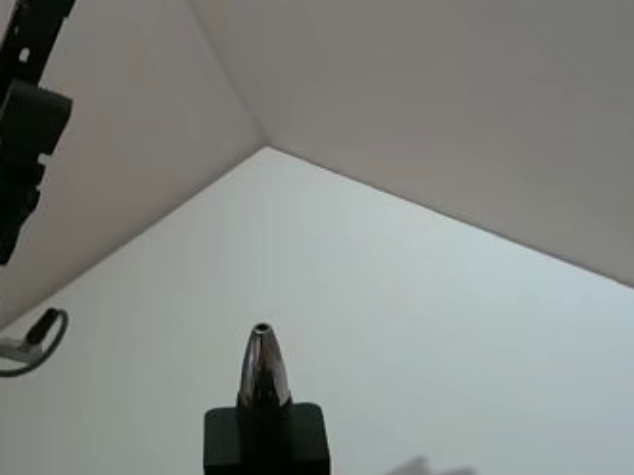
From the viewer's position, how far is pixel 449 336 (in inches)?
22.87

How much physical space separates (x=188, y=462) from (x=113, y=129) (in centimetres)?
46.2

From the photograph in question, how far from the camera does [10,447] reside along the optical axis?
2.305ft

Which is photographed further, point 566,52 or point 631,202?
point 631,202

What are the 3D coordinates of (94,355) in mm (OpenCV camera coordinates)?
(-231, 123, 771)

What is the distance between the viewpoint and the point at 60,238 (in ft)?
2.965

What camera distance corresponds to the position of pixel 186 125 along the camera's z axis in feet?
3.110

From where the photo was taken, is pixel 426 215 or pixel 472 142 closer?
pixel 472 142

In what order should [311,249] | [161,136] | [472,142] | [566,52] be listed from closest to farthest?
[566,52] → [472,142] → [311,249] → [161,136]

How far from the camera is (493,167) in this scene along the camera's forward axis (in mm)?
582

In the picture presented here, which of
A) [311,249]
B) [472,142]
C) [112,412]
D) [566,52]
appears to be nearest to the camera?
[566,52]

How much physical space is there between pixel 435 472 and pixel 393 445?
39mm

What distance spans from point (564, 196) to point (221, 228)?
0.438 m

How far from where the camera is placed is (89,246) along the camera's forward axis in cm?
92.7

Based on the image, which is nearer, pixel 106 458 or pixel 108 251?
pixel 106 458

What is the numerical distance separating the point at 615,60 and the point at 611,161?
0.254 feet

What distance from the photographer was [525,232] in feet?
1.980

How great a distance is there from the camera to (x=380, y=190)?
2.559 ft

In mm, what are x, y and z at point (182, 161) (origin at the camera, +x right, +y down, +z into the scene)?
(-174, -98, 960)

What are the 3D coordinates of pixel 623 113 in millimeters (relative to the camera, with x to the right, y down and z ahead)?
(170, -69, 435)

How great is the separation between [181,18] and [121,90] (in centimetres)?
11.6

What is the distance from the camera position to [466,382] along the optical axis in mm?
540

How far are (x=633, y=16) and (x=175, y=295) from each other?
0.544 meters
